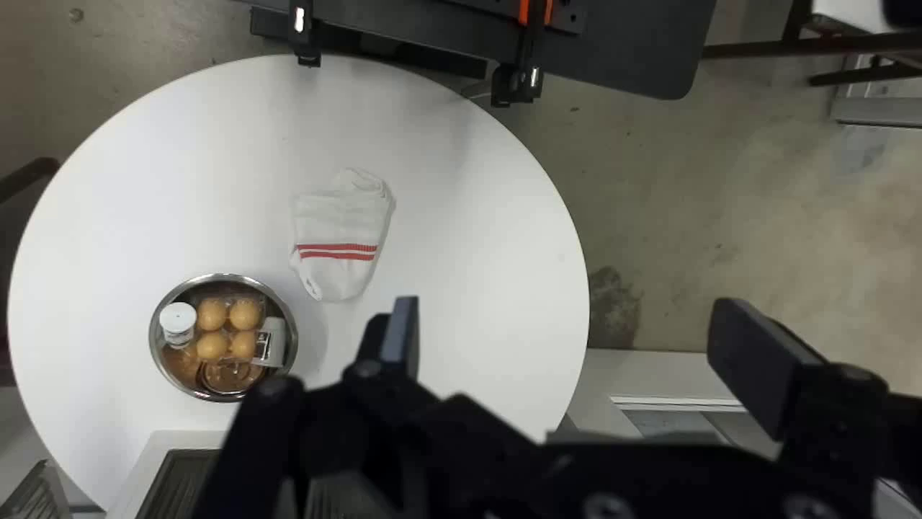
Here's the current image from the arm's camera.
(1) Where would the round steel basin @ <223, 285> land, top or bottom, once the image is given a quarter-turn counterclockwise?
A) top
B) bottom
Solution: B)
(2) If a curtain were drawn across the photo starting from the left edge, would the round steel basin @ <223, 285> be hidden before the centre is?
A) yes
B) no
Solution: A)
